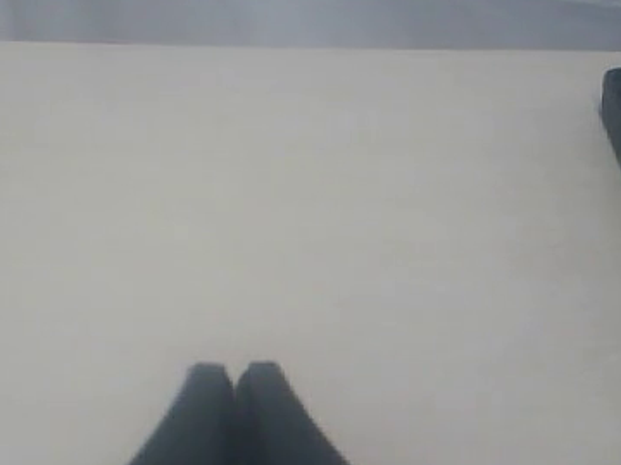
direct distance the spot at pixel (447, 83)–the spot at pixel (394, 173) (centimeters): 13.3
camera distance difference the spot at pixel (288, 26) vs the spot at pixel (447, 83) (centimeters): 27.9
nearer of the spot at pixel (376, 73) and the spot at pixel (7, 359): spot at pixel (7, 359)
distance camera to the spot at pixel (394, 173) (centimeters): 51.0
the spot at pixel (445, 66) or the spot at pixel (145, 345) in front: spot at pixel (145, 345)
Euclidean distance the spot at pixel (376, 73) to the spot at pixel (288, 26) (centimeters): 29.4
